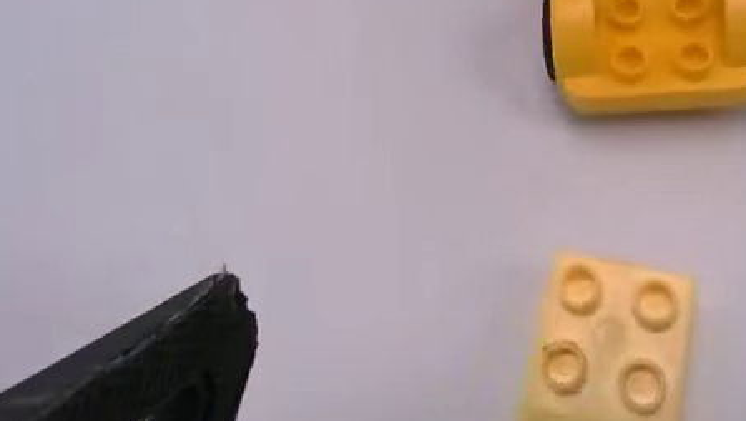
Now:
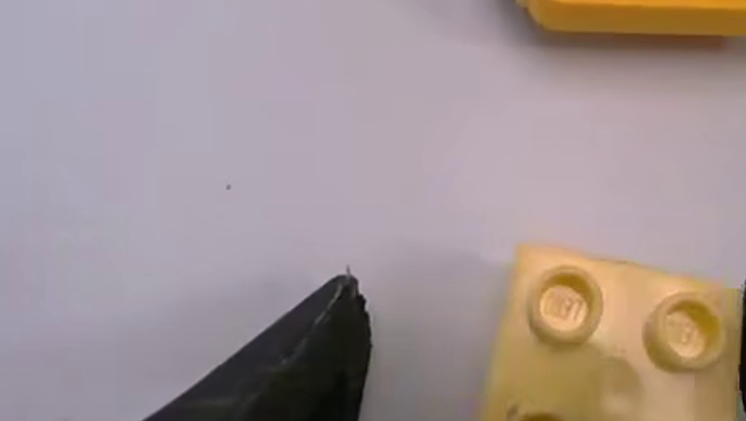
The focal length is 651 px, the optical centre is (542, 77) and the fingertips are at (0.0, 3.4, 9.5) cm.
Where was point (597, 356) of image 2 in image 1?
[599, 317]
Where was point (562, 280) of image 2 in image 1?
[579, 273]
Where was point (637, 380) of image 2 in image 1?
[623, 332]
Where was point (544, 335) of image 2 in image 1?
[566, 305]
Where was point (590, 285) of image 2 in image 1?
[594, 274]
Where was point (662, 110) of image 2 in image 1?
[669, 163]
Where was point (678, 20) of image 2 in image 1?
[668, 100]
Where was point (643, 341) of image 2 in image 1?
[628, 308]
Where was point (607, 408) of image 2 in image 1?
[605, 346]
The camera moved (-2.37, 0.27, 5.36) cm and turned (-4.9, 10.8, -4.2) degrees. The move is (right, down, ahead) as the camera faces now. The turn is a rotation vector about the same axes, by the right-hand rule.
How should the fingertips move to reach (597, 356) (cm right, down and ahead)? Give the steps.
Match in image 1: (599, 317)
Lens distortion: small
Without the rotation = (599, 317) rotated by (4.9, -10.8, 4.2) degrees = (461, 255)
Shift in x = 461 - 597 = -136 px
Pixels from centre = 461 - 542 = -81 px
Depth = (focal length * move right - pixels from centre * move ahead) / shift = (651 * (-2.37) - (-81) * 5.36) / (-136) = (-1542.87 - (-434.16)) / (-136) = -1108.71 / (-136) = 8.2 cm
Right of the camera = (x - centre x) * depth / focal length = (597 - 542) * 8.2 / 651 = 0.7 cm
Down from the camera = (y - centre y) * depth / focal length = (356 - 77) * 8.2 / 651 = 3.5 cm
Offset = (right, down, depth) - fingertips = (0.7, 3.5, 8.2) - (0.0, 3.4, 9.5) = (0.7, 0.1, -1.3) cm
Is that point where the fingertips would close? yes
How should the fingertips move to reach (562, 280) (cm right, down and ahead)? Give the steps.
Match in image 1: (579, 273)
Lens distortion: small
Without the rotation = (579, 273) rotated by (4.9, -10.8, 4.2) degrees = (444, 213)
Shift in x = 444 - 562 = -118 px
Pixels from centre = 444 - 542 = -98 px
Depth = (focal length * move right - pixels from centre * move ahead) / shift = (651 * (-2.37) - (-98) * 5.36) / (-118) = (-1542.87 - (-525.28)) / (-118) = -1017.59 / (-118) = 8.6 cm
Right of the camera = (x - centre x) * depth / focal length = (562 - 542) * 8.6 / 651 = 0.3 cm
Down from the camera = (y - centre y) * depth / focal length = (280 - 77) * 8.6 / 651 = 2.7 cm
Offset = (right, down, depth) - fingertips = (0.3, 2.7, 8.6) - (0.0, 3.4, 9.5) = (0.3, -0.7, -0.9) cm
Is that point where the fingertips would close? maybe
